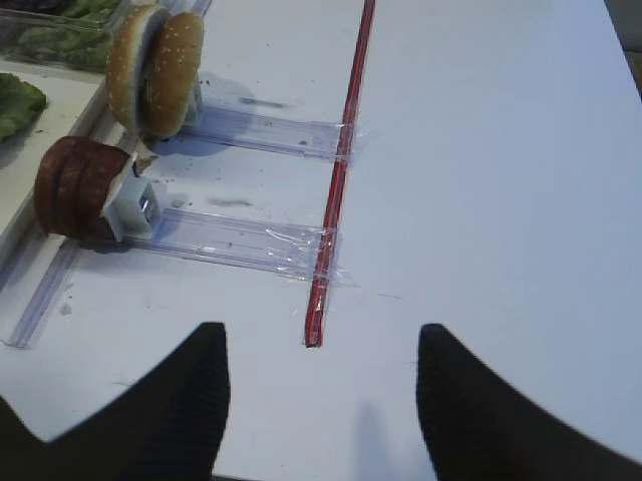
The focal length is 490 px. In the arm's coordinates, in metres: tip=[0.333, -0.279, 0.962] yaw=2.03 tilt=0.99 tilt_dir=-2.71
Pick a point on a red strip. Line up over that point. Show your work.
Red strip: at (336, 191)
Spot straight below the gripper: (307, 473)
Error right in the image ≈ 0.019 m
Error up in the image ≈ 0.191 m
Image right, in the arm's axes = (cos(yaw), sin(yaw)) = (cos(2.03), sin(2.03)) = (-0.443, 0.896)
Image up, in the arm's axes = (-sin(yaw), cos(yaw)) = (-0.896, -0.443)
Move = error right · image right + error up · image up = 0.019 · (-0.443, 0.896) + 0.191 · (-0.896, -0.443) = (-0.180, -0.068) m
New position = tip + move = (0.333, -0.279) + (-0.180, -0.068) = (0.153, -0.347) m
Distance to move = √((-0.180)² + (-0.068)²) = 0.192 m
Lined up before the move (within 0.02 m)? 0.192 ≥ 0.02, so no
